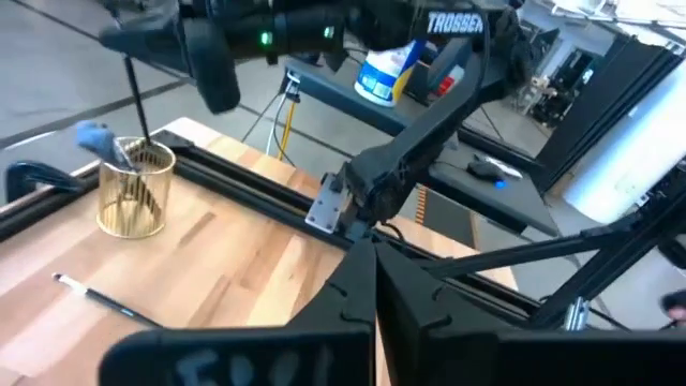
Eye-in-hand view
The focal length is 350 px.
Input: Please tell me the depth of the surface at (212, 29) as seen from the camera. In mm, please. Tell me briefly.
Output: The surface at (212, 29) is at a depth of 259mm.
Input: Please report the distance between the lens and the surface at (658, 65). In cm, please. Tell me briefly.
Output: In this image, the depth of the surface at (658, 65) is roughly 294cm.
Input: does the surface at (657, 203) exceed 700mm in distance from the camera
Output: no
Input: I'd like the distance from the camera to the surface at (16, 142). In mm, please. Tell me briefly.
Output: The surface at (16, 142) lies at roughly 1581mm from the camera.
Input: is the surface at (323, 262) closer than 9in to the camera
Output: no
